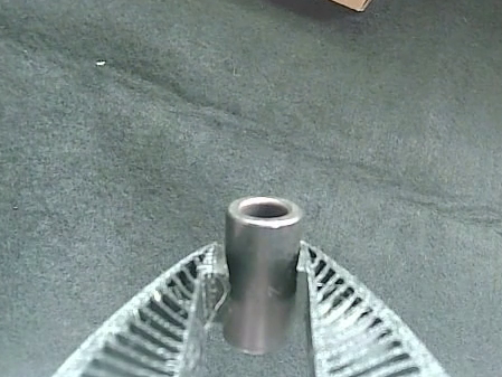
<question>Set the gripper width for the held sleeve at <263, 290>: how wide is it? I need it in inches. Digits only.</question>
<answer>0.6</answer>
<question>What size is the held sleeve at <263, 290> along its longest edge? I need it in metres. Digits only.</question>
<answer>0.040</answer>
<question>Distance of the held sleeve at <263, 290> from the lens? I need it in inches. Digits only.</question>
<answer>4.7</answer>
